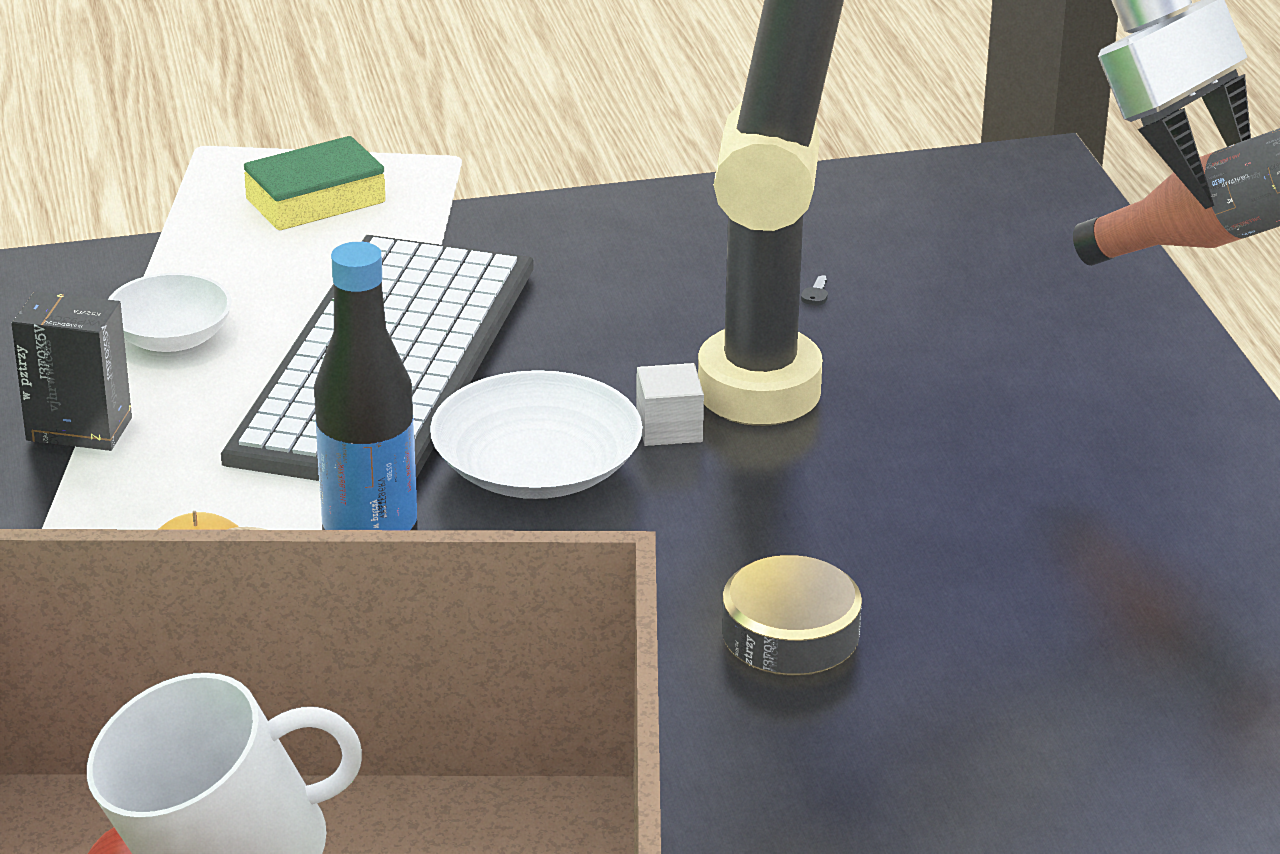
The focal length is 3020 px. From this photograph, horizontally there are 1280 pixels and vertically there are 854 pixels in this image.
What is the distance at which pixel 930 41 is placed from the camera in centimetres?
422.8

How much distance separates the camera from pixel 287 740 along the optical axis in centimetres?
173.9

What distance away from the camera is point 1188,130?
1.94 m

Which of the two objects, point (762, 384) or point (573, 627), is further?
point (762, 384)

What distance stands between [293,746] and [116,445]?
37.6 cm

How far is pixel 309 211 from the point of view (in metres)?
2.29

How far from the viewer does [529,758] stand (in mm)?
1747

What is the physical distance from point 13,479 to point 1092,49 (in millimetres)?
1875

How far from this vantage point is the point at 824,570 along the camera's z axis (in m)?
1.87

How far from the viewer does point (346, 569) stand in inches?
65.82

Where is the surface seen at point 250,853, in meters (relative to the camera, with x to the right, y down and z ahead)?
(-0.193, 0.211, 1.497)

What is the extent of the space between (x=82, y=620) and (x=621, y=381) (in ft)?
1.76

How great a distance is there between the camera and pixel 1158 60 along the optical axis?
192.3cm

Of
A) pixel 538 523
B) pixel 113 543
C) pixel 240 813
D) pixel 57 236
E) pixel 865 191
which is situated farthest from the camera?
pixel 57 236

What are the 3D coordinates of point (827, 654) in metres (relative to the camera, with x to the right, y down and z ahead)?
(0.114, 0.138, 1.832)

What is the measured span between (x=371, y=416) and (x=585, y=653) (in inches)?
8.78

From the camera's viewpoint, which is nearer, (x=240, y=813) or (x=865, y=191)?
(x=240, y=813)
